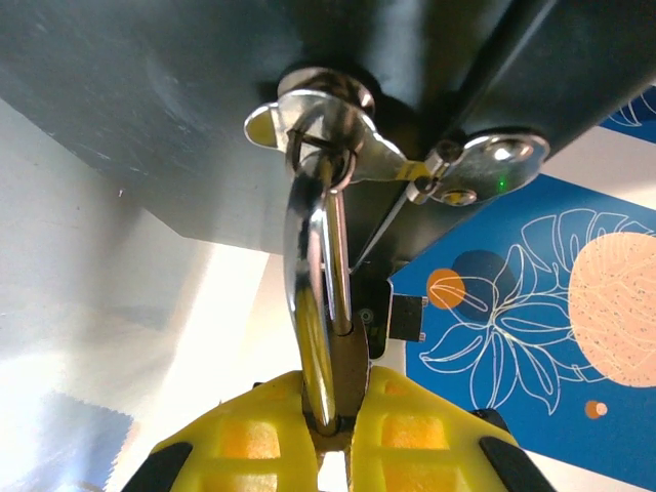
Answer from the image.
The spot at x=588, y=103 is 11 centimeters above the tabletop.
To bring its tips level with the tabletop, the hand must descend 9 centimeters.
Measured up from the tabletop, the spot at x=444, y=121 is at 9 centimeters.
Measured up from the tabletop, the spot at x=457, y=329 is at 29 centimeters.
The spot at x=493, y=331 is 35 centimeters above the tabletop.
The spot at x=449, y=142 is 9 centimeters above the tabletop.
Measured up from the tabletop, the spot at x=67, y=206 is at 0 centimeters.
